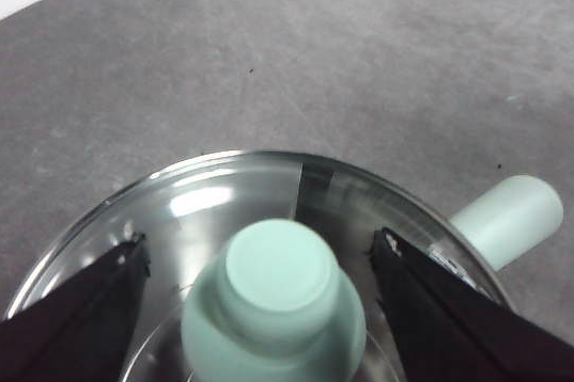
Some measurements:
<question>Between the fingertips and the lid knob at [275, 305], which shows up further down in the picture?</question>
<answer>The lid knob at [275, 305]</answer>
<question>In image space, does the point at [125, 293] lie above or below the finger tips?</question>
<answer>Below</answer>
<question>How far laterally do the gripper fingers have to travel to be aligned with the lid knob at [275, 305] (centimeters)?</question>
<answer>Right 0.2 cm</answer>
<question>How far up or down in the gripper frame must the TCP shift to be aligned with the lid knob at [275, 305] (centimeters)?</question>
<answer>Down 0.5 cm</answer>
